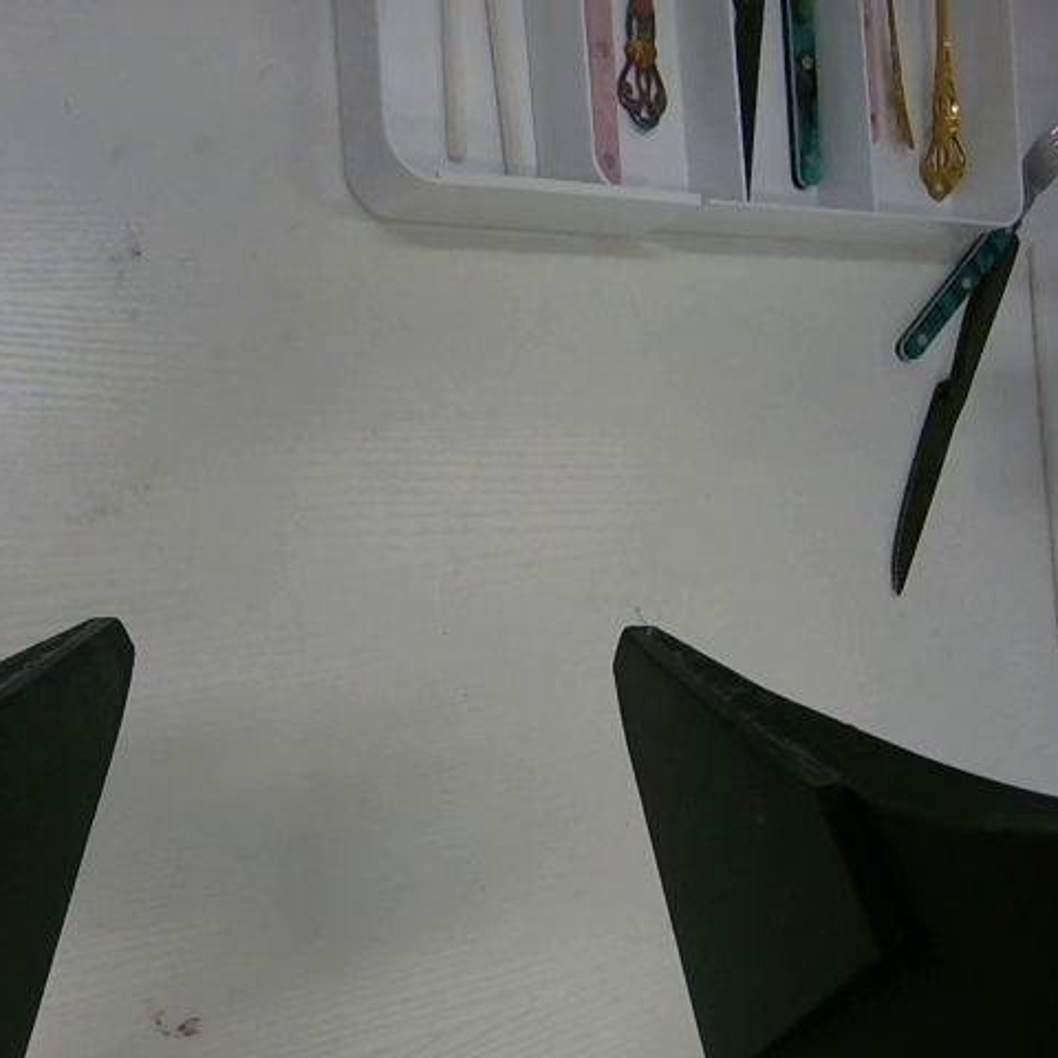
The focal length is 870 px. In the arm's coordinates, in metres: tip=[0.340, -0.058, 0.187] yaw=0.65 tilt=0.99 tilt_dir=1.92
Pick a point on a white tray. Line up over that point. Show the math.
White tray: pixel (682, 170)
Spot straight below the gripper: (191, 609)
Offset right in the image ≈ 0.209 m
Offset up in the image ≈ 0.194 m
Image right, in the arm's axes = (cos(yaw), sin(yaw)) = (cos(0.65), sin(0.65)) = (0.796, 0.605)
Image up, in the arm's axes = (-sin(yaw), cos(yaw)) = (-0.605, 0.796)
Move = offset right × image right + offset up × image up = 0.209 × (0.796, 0.605) + 0.194 × (-0.605, 0.796) = (0.049, 0.281) m
Target = tip + move = (0.340, -0.058) + (0.049, 0.281) = (0.389, 0.223) m
Distance to move = √(0.049² + 0.281²) = 0.285 m
Lined up before moving (within 0.02 m)? 0.285 ≥ 0.02, so no
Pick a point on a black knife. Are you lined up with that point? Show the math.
Black knife: pixel (951, 395)
Spot straight below the gripper: (191, 609)
Offset right in the image ≈ 0.391 m
Offset up in the image ≈ 0.110 m
Image right, in the arm's axes = (cos(yaw), sin(yaw)) = (cos(0.65), sin(0.65)) = (0.796, 0.605)
Image up, in the arm's axes = (-sin(yaw), cos(yaw)) = (-0.605, 0.796)
Move = offset right × image right + offset up × image up = 0.391 × (0.796, 0.605) + 0.110 × (-0.605, 0.796) = (0.245, 0.324) m
Target = tip + move = (0.340, -0.058) + (0.245, 0.324) = (0.585, 0.266) m
Distance to move = √(0.245² + 0.324²) = 0.406 m
Lined up (within 0.02 m)? 0.406 ≥ 0.02, so no
